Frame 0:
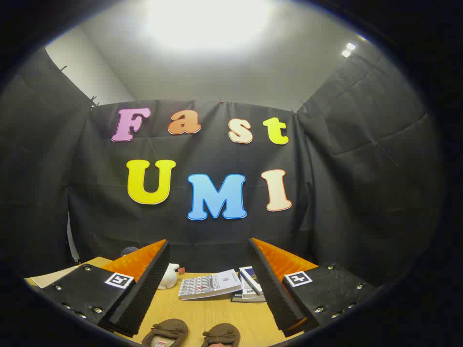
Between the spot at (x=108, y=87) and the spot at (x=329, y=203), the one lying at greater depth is the spot at (x=108, y=87).
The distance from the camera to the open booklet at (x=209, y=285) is 445 mm.
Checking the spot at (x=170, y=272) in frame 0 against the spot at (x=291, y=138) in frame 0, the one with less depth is the spot at (x=170, y=272) in frame 0.
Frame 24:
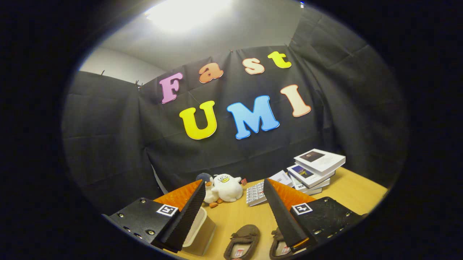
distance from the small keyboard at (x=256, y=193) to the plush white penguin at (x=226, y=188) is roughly 156 mm
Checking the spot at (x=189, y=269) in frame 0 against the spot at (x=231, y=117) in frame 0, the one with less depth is the spot at (x=189, y=269) in frame 0.
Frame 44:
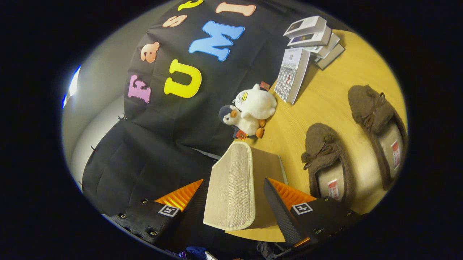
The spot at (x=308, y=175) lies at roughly 246 mm from the camera.
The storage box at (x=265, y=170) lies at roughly 281 mm from the camera.
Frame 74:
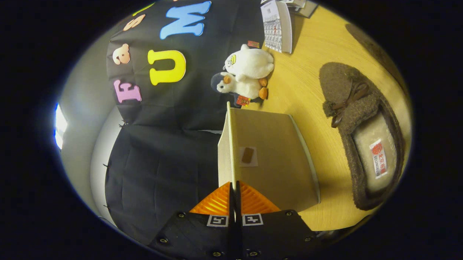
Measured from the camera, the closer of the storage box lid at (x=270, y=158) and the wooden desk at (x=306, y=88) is the storage box lid.
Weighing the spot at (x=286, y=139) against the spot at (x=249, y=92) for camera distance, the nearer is the spot at (x=286, y=139).
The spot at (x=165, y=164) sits 851 mm from the camera.
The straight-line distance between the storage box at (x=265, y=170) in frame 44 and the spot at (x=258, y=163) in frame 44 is 30 mm.
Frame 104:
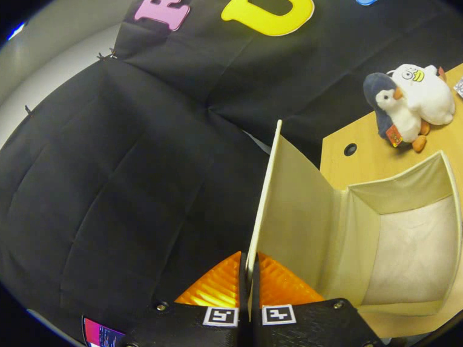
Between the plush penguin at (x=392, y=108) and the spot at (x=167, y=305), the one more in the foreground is the spot at (x=167, y=305).
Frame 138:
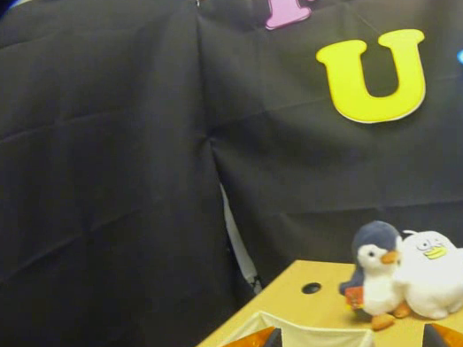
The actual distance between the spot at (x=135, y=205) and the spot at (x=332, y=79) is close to 748 mm.
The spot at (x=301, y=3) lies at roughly 842 mm from the camera.
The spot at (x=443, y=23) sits 551 mm from the camera.
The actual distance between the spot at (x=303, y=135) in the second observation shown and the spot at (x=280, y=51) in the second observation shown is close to 968 mm.
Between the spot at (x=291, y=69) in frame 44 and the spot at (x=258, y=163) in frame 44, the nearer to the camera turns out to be the spot at (x=258, y=163) in frame 44.
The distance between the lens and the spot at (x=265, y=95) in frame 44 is 472 mm.
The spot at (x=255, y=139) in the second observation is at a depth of 881 mm.
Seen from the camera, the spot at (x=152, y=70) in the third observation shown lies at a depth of 647 mm.
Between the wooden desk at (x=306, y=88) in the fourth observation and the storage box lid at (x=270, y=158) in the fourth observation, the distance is 216 mm.
